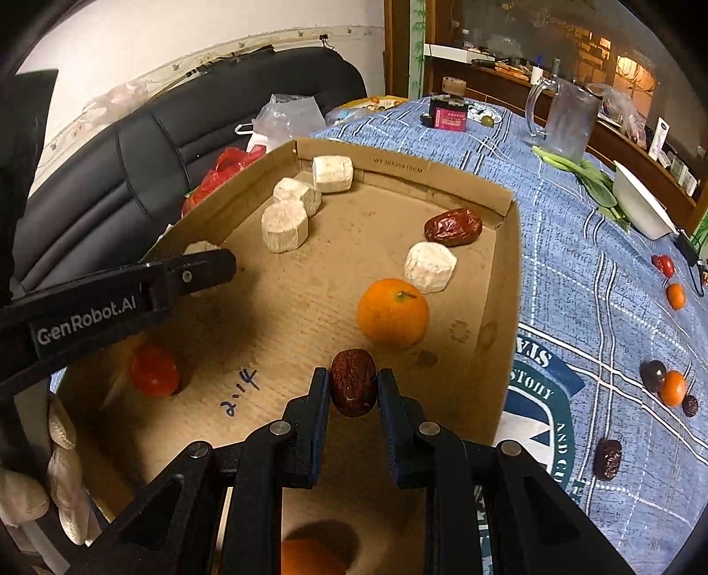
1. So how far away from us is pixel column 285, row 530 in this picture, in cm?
Roughly 9.1 centimeters
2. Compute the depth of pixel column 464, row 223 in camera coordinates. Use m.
Roughly 0.169 meters
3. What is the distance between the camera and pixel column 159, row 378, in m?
Roughly 0.110 meters
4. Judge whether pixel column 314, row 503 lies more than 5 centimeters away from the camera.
Yes
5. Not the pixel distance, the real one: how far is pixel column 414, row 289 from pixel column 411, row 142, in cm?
Roughly 21.6 centimeters
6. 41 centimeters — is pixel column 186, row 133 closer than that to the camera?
No
